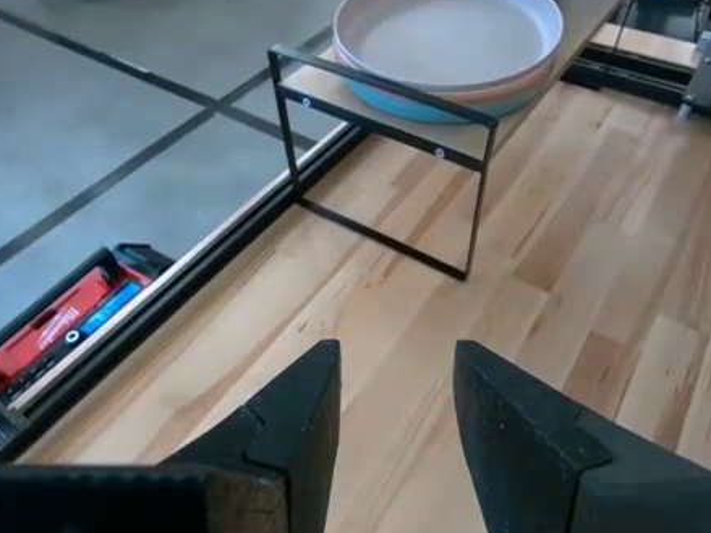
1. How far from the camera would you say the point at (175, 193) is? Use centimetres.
Maybe 188.7 cm.
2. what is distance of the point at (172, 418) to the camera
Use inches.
Somewhere near 16.1 in.
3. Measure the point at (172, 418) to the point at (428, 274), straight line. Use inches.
About 10.1 in.
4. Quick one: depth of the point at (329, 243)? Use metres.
Somewhere near 0.529 m.
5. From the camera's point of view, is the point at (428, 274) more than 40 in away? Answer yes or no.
No
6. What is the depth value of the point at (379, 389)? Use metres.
Maybe 0.422 m.
